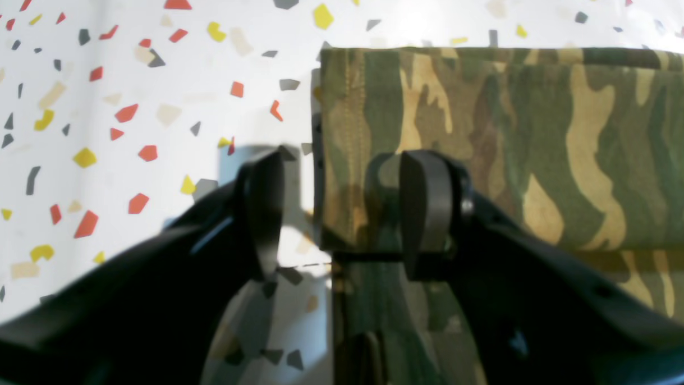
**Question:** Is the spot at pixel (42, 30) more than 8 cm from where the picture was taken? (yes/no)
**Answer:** Yes

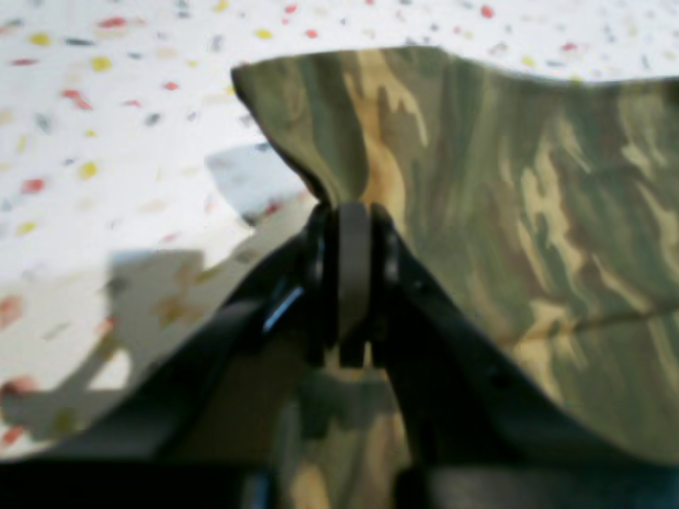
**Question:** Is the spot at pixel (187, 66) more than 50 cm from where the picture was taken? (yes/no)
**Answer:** No

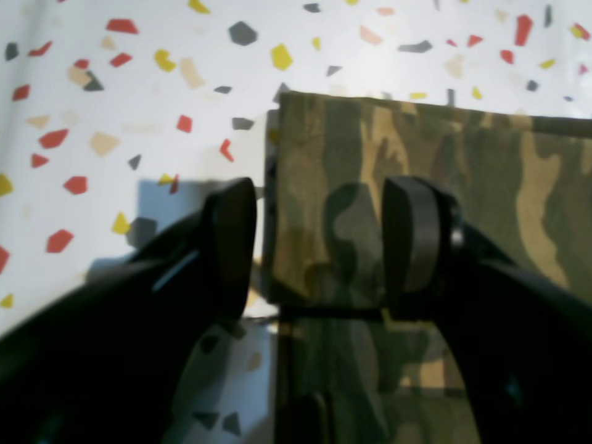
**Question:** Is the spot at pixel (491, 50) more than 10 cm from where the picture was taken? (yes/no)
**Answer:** Yes

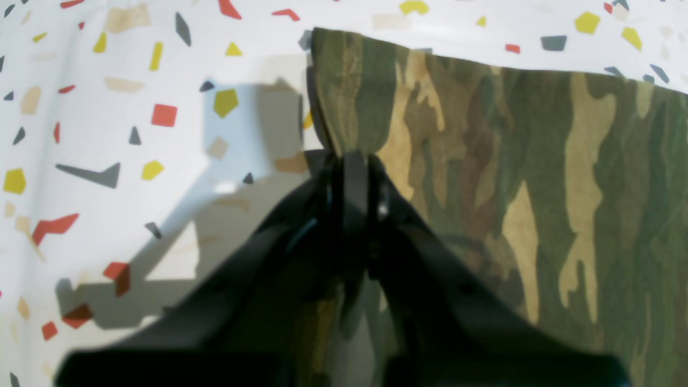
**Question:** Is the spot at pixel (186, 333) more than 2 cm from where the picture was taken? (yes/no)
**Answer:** Yes

